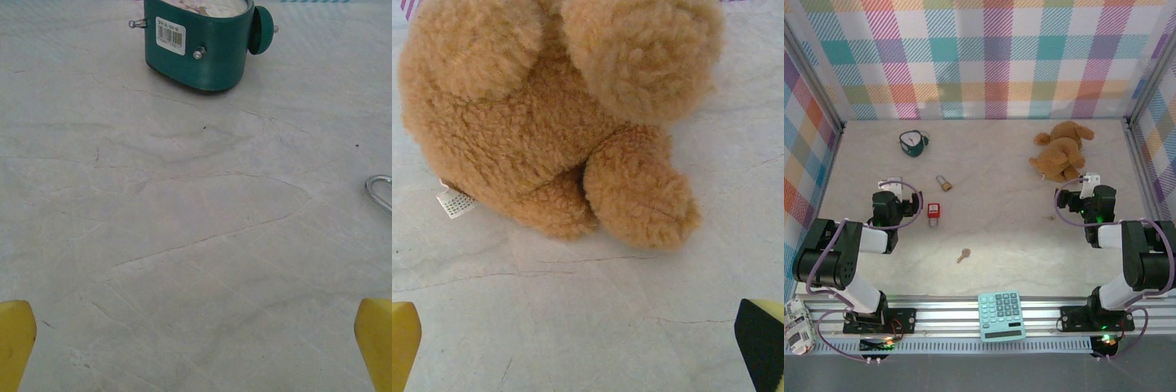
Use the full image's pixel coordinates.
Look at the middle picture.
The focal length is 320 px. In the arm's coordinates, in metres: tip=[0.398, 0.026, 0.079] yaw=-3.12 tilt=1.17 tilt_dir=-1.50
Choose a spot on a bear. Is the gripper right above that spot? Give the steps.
Bear: pixel (552, 122)
Where the gripper would land: (594, 371)
Offset right in the image ≈ -0.010 m
Offset up in the image ≈ 0.085 m
Image right, in the arm's axes = (cos(yaw), sin(yaw)) = (cos(-3.12), sin(-3.12)) = (-1.000, -0.022)
Image up, in the arm's axes = (-sin(yaw), cos(yaw)) = (0.022, -1.000)
Move = offset right · image right + offset up · image up = -0.010 · (-1.000, -0.022) + 0.085 · (0.022, -1.000) = (0.012, -0.085) m
Target = tip + move = (0.398, 0.026) + (0.012, -0.085) = (0.410, -0.059) m
Distance to move = √(0.012² + (-0.085)²) = 0.086 m
Lined up (within 0.02 m)? 0.086 ≥ 0.02, so no
